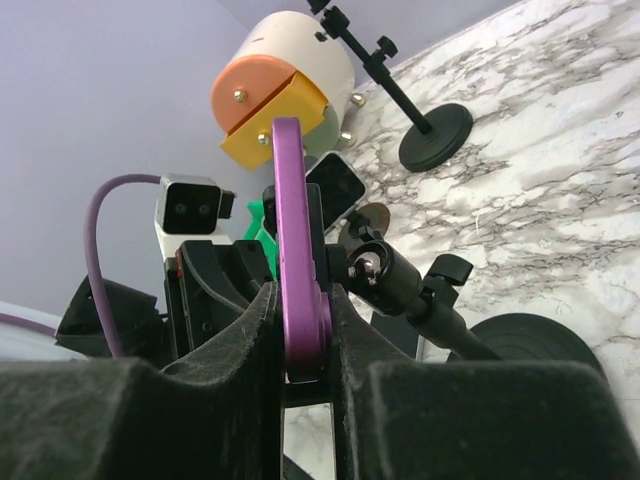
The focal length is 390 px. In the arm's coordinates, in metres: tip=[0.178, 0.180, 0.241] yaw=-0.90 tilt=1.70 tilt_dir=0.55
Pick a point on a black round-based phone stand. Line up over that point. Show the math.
Black round-based phone stand: at (516, 335)
Where the gripper would land: (557, 464)
Offset right in the picture: about 0.015 m, after correcting for the viewing angle (in raw pixels, the point is left of the landing spot)
Offset up in the picture: about 0.084 m
Picture right, in the arm's axes = (cos(yaw), sin(yaw)) = (cos(-0.90), sin(-0.90)) = (0.622, -0.783)
Picture up, in the arm's axes = (-sin(yaw), cos(yaw)) = (0.783, 0.622)
Move = offset right * picture right + offset up * picture up = 0.015 * (0.622, -0.783) + 0.084 * (0.783, 0.622) = (0.075, 0.041) m
Target = tip + move = (0.178, 0.180) + (0.075, 0.041) = (0.253, 0.221) m
Distance to move = sqrt(0.075^2 + 0.041^2) = 0.085 m
Lined up to begin with (within 0.02 m)? 0.085 >= 0.02, so no
